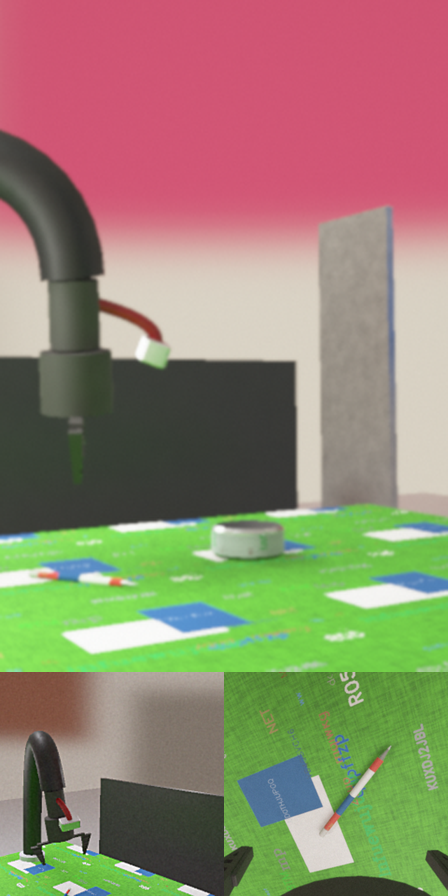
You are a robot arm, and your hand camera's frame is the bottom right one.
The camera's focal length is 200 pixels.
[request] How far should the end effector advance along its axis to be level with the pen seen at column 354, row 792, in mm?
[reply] Around 104 millimetres forward.
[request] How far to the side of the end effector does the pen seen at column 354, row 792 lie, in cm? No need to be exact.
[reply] 2 centimetres right, more or less.
